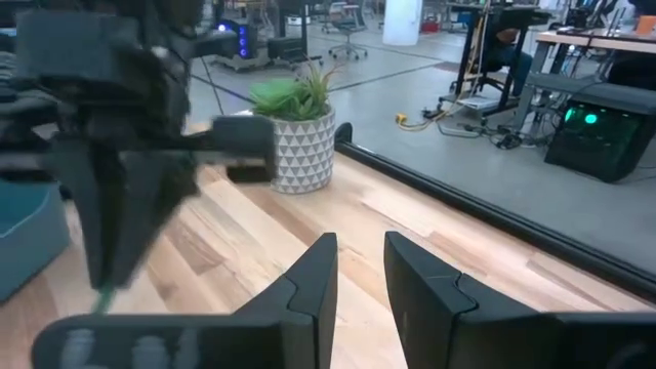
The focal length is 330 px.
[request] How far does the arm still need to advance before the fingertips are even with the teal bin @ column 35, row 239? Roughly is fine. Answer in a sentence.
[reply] The forward offset of the teal bin @ column 35, row 239 from the gripper's fingertips along the gripper's pointing direction is 0.23 m.
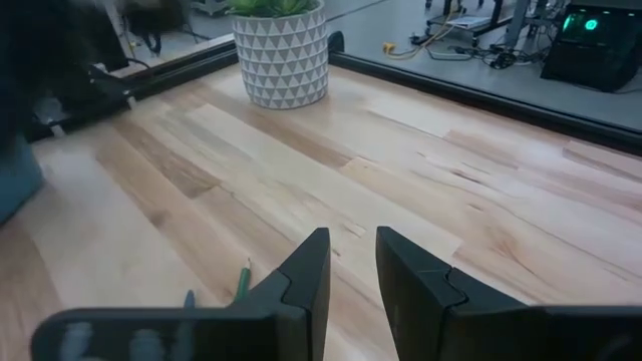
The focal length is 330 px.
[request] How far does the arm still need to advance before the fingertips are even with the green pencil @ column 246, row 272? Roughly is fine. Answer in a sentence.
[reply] The forward offset of the green pencil @ column 246, row 272 from the gripper's fingertips along the gripper's pointing direction is 0.13 m.
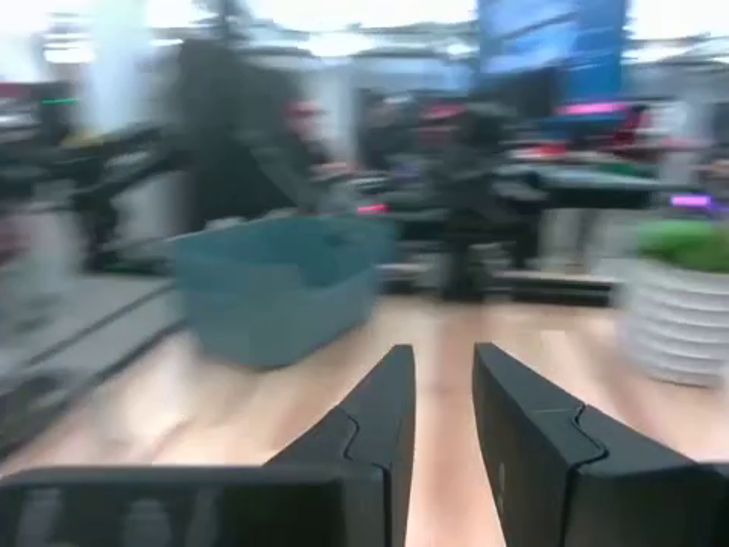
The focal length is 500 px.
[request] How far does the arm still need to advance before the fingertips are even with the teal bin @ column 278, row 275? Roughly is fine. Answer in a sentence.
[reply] The forward offset of the teal bin @ column 278, row 275 from the gripper's fingertips along the gripper's pointing direction is 0.36 m.
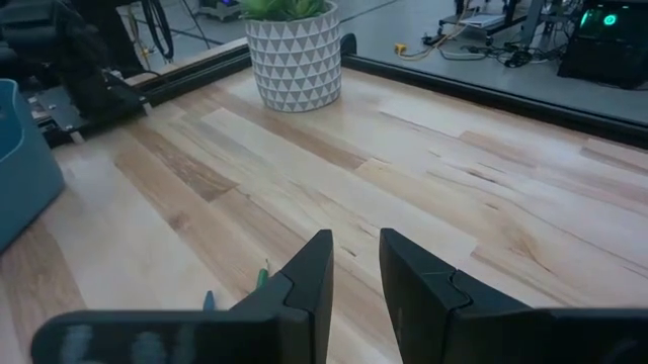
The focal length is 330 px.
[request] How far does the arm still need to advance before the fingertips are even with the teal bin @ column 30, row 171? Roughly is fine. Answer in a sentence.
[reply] The forward offset of the teal bin @ column 30, row 171 from the gripper's fingertips along the gripper's pointing direction is 0.22 m.
